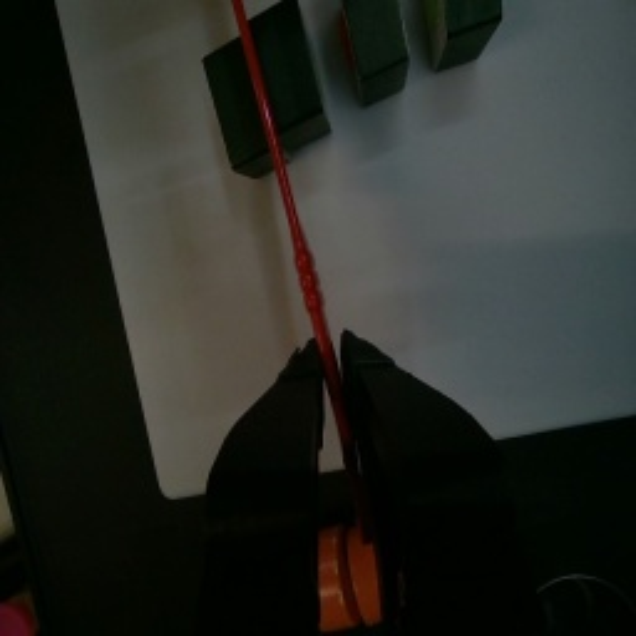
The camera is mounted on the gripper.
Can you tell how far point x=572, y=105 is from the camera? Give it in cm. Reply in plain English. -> Point x=572, y=105 appears at a camera distance of 17.2cm.
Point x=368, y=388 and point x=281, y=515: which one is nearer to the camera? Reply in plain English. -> The nearer to the camera, of point x=368, y=388 and point x=281, y=515, is point x=281, y=515.
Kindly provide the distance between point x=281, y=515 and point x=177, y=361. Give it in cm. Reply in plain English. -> Measured in 3D, the distance from point x=281, y=515 to point x=177, y=361 is 15.9cm.
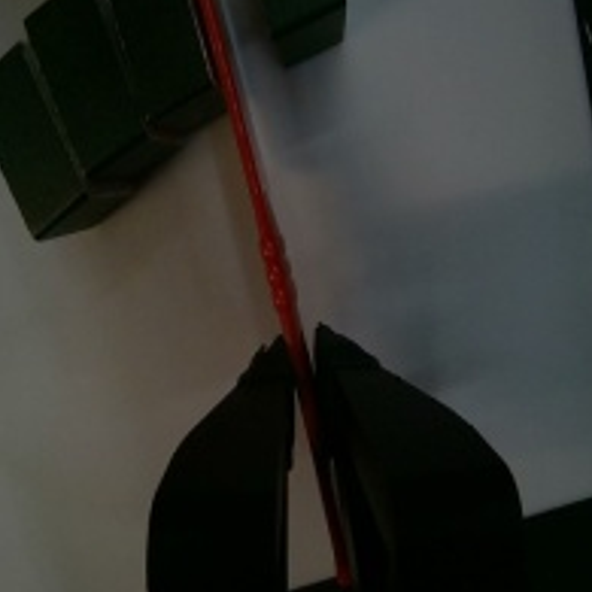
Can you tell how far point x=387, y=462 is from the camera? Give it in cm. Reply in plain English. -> Point x=387, y=462 appears at a camera distance of 8.0cm.
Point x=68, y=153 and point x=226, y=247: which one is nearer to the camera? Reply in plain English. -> The nearer to the camera, of point x=68, y=153 and point x=226, y=247, is point x=68, y=153.
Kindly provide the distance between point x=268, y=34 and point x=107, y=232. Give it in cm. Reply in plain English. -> Measured in 3D, the distance from point x=268, y=34 to point x=107, y=232 is 7.6cm.
